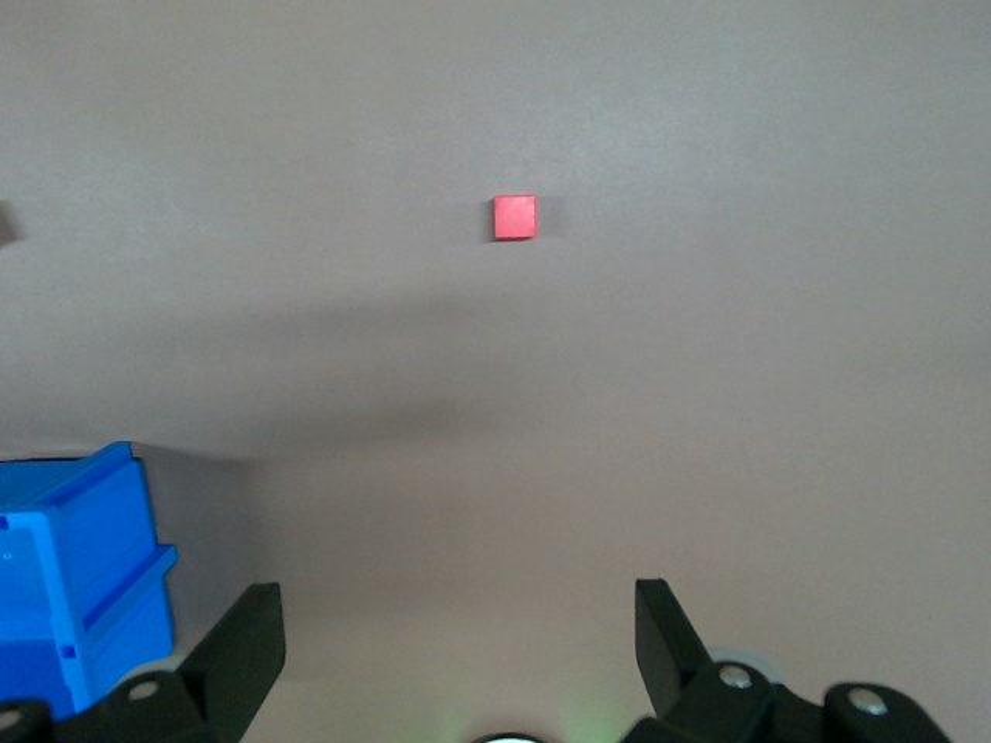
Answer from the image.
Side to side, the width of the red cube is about 3.8 cm.
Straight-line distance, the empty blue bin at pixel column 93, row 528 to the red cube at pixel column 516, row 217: 45.7 cm.
